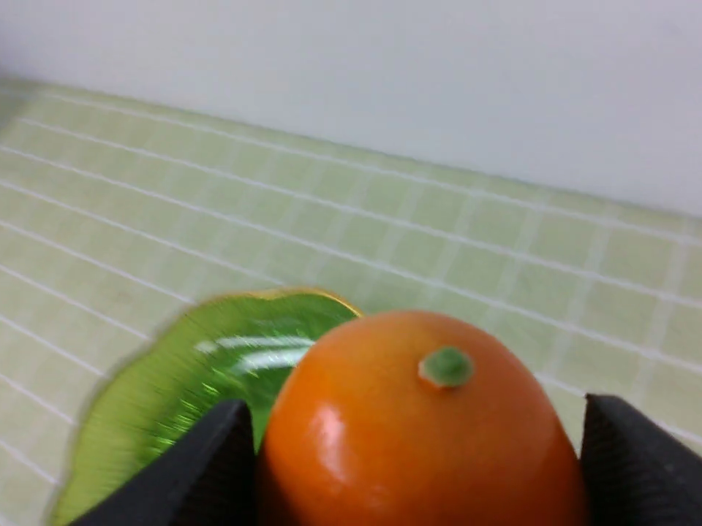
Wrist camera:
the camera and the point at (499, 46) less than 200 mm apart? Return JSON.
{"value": false}
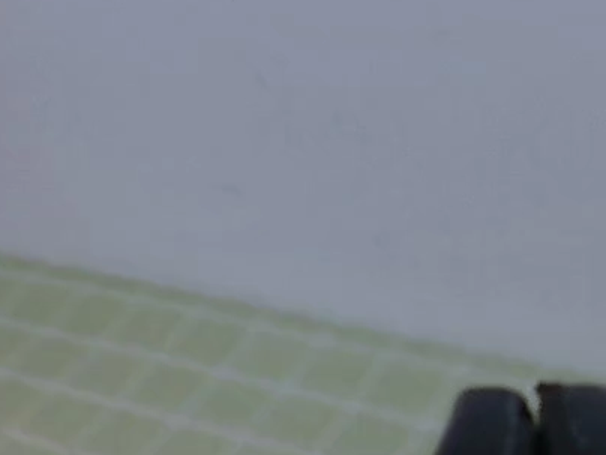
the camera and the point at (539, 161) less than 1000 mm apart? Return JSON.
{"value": true}
